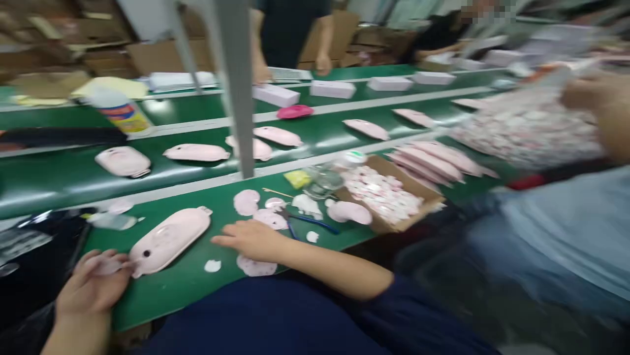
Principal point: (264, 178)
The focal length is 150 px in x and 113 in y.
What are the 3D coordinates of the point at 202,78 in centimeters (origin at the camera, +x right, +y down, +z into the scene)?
(-24.5, -52.9, 61.5)

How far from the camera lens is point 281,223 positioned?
38.1 centimetres

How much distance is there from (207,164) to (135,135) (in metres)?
0.314

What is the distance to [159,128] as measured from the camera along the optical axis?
22.72 inches

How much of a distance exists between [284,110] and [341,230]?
0.677 meters

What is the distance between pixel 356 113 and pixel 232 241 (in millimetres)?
1057

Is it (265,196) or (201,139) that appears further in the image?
(201,139)

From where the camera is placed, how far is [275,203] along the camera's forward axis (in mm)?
419

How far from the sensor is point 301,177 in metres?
0.451

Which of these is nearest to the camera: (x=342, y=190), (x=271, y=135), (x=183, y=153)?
(x=342, y=190)

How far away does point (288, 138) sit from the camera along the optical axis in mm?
586

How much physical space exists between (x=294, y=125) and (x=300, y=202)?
1.530ft

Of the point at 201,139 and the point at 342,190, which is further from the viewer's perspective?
the point at 201,139

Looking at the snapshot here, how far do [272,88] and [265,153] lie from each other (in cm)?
51.5

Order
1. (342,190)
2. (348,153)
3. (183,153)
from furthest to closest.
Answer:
(183,153), (342,190), (348,153)

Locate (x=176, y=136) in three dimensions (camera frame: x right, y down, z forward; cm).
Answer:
(-37.8, -23.8, 66.6)

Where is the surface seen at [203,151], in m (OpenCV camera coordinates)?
(-0.198, -0.116, 0.504)

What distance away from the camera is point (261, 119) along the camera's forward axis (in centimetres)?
67.0

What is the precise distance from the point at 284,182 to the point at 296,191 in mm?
52

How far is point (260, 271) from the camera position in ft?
1.054

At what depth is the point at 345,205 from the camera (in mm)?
400

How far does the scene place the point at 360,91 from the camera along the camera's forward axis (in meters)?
1.166
